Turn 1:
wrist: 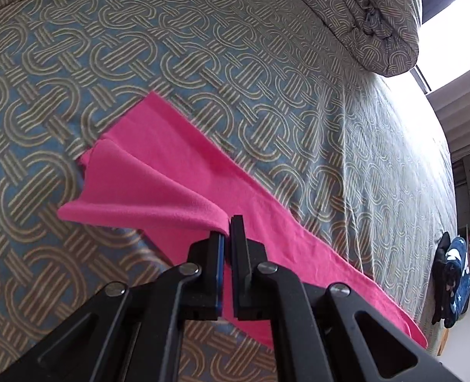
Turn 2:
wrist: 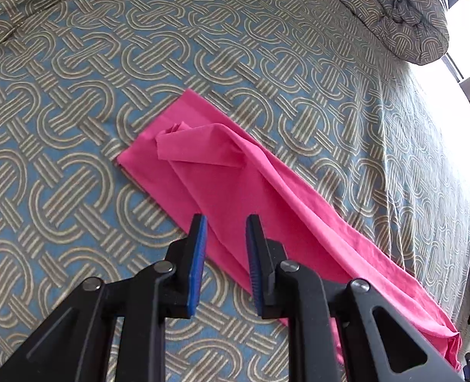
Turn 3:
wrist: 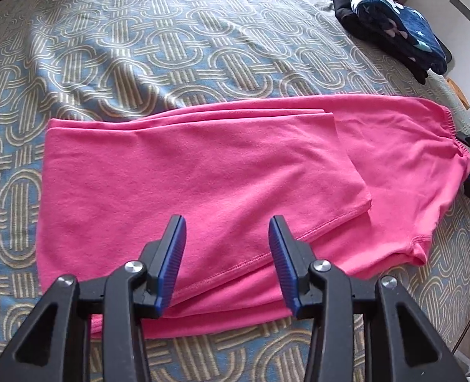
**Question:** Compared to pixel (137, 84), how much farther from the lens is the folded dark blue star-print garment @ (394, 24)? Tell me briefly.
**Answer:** 0.103 metres.

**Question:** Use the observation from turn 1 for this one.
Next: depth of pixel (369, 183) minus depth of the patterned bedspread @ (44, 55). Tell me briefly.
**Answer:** Something like 0.231 metres.

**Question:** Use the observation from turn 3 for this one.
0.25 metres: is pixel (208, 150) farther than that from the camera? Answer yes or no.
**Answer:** no

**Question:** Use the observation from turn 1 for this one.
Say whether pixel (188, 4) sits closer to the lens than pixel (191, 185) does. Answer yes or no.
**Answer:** no

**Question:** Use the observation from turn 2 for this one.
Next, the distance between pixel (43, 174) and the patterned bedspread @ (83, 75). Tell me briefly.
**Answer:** roughly 0.117 metres

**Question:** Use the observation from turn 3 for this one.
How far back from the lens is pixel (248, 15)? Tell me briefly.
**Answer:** 0.299 metres.

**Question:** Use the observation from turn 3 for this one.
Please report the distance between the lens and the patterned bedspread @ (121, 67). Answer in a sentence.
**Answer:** The patterned bedspread @ (121, 67) sits about 0.205 metres away.

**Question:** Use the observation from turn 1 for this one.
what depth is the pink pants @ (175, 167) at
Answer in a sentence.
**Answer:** I'd estimate 0.219 metres.

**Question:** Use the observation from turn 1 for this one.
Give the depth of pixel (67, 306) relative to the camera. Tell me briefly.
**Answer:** 0.140 metres, roughly.

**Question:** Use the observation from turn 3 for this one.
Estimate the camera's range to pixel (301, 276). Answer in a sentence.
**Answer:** It's about 0.079 metres away.

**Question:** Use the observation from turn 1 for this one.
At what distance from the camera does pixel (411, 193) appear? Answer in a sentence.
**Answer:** It's about 0.488 metres away.

